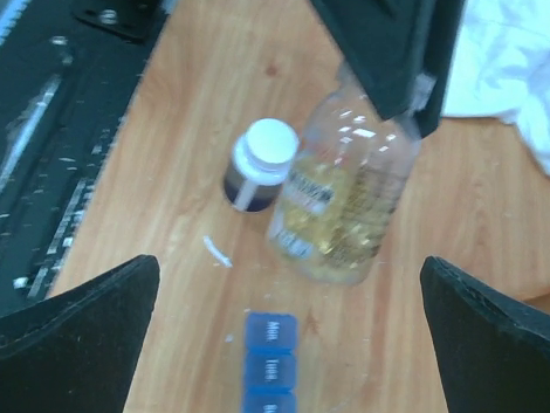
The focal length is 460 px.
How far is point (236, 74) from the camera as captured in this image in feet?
1.534

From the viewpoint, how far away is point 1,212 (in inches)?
14.08

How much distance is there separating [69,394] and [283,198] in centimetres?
11.5

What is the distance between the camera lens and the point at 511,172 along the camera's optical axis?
517mm

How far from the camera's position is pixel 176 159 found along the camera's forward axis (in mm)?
413

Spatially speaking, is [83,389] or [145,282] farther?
[145,282]

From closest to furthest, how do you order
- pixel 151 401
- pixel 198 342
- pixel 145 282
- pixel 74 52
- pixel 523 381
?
pixel 523 381
pixel 145 282
pixel 151 401
pixel 198 342
pixel 74 52

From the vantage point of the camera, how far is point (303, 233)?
0.187 m

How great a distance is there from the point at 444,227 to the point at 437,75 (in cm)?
29.9

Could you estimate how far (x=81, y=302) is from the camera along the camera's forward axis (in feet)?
0.348

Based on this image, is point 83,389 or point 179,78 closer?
point 83,389

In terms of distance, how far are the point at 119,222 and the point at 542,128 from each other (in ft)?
1.609

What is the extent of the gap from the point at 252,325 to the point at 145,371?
0.275 feet

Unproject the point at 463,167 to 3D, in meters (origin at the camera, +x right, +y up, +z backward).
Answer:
(0.214, 0.044, -0.500)

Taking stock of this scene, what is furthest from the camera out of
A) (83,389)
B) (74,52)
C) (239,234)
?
(74,52)

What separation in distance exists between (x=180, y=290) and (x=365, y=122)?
241 millimetres

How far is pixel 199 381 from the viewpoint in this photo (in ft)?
1.136

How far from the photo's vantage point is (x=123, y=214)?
38.2 centimetres

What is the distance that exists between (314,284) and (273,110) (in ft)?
0.593

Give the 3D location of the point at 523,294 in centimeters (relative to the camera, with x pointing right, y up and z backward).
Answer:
(23.4, -8.3, -41.1)

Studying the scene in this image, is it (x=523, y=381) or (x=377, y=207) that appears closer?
(x=523, y=381)

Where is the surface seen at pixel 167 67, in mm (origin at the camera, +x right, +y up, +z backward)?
(-103, 135, -449)

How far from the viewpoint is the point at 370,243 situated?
190mm
